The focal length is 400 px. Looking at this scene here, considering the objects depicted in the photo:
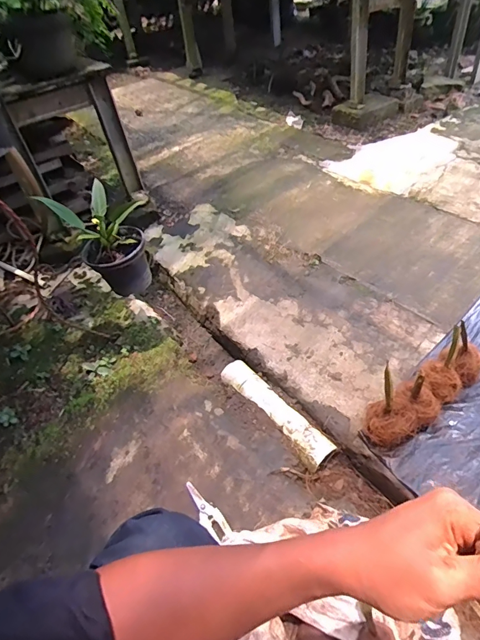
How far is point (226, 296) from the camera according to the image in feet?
4.498

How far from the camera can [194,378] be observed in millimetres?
1227

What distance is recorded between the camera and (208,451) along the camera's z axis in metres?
0.980

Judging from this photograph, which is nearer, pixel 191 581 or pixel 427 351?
pixel 191 581

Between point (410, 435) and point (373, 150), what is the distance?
1.576 m

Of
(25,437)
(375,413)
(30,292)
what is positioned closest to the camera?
(375,413)

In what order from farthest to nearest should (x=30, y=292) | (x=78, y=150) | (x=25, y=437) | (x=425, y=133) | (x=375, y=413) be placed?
(x=78, y=150) → (x=425, y=133) → (x=30, y=292) → (x=25, y=437) → (x=375, y=413)

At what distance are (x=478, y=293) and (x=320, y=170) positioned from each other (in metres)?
1.023

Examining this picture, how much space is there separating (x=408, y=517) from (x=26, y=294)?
5.232 ft

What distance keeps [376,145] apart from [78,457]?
6.315 feet

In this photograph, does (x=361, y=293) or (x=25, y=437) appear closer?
(x=25, y=437)

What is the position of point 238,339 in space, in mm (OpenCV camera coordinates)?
(-3, 61, 1245)

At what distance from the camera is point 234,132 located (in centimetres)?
236.7

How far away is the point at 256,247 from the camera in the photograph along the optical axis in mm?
1558

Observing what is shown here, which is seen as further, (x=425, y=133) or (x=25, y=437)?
(x=425, y=133)

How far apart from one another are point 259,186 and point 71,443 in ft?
4.431

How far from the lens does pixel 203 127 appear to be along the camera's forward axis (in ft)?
8.177

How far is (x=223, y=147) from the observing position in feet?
7.361

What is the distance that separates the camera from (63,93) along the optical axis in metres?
1.374

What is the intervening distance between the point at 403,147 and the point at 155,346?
1.537 m

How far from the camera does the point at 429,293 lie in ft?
4.027

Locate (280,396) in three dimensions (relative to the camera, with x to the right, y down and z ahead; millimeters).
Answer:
(112, 207, 1086)

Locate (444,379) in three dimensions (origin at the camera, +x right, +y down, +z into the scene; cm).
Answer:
(47.2, 13.7, 90.2)
